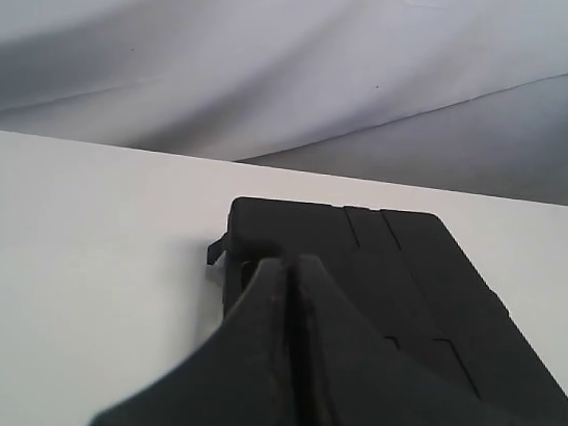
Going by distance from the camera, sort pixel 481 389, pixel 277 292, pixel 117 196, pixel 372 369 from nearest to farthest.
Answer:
pixel 372 369 → pixel 277 292 → pixel 481 389 → pixel 117 196

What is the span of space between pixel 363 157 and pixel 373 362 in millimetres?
952

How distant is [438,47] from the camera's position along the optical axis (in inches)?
35.67

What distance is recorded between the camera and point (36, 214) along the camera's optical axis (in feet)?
1.763

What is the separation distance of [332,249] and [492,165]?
0.703m

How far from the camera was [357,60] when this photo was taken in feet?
2.999

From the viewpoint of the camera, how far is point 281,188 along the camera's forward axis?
0.664 metres

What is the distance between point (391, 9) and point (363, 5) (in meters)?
0.050

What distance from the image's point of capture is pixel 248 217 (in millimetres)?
458

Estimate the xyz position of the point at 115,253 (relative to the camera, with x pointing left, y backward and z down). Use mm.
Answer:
(162, -498, 38)

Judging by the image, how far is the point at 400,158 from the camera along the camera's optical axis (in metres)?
1.005

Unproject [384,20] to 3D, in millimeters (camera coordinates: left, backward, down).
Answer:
(-178, -888, -341)

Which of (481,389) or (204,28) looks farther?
(204,28)

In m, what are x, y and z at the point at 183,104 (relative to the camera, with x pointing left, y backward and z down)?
(0.188, -0.946, -0.203)

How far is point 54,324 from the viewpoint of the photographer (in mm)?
409

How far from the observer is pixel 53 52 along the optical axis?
0.905m

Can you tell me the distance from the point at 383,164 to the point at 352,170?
0.063 meters

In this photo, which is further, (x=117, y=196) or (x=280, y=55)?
(x=280, y=55)

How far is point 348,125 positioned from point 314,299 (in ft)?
2.951

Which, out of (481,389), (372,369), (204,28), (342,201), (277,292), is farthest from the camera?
(204,28)

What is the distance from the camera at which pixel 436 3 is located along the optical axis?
2.877 feet

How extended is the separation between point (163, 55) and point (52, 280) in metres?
0.568

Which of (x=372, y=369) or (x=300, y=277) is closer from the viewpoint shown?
(x=372, y=369)
